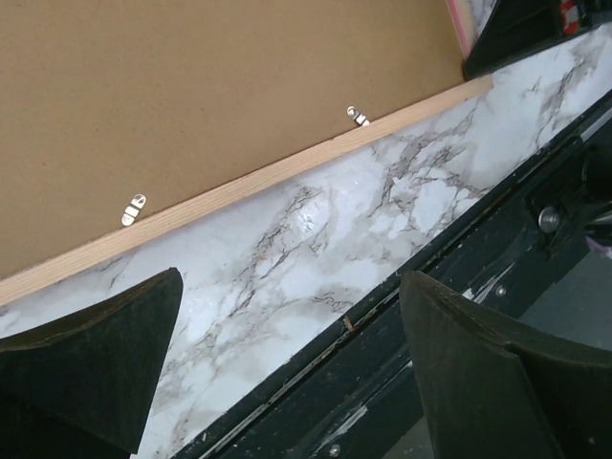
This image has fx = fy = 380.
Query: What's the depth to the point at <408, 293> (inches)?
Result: 5 in.
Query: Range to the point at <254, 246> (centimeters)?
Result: 31 cm.
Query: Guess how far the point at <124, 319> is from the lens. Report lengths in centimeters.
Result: 10 cm.
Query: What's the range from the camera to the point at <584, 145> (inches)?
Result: 17 in.
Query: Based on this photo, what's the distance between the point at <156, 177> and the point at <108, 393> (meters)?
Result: 0.20 m.
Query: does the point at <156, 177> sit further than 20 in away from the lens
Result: No.
